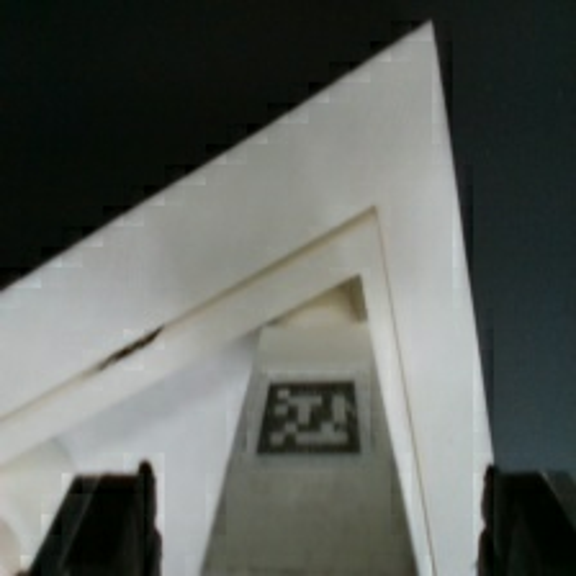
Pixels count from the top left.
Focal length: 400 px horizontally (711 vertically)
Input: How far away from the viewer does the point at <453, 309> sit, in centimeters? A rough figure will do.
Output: Approximately 11 cm
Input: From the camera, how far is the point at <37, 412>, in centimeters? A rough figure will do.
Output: Approximately 13 cm
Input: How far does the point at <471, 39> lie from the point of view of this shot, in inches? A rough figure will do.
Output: Approximately 5 in
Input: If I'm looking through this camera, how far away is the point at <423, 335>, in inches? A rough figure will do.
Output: Approximately 4 in
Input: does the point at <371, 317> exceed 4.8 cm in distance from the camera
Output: Yes
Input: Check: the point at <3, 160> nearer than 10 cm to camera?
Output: No
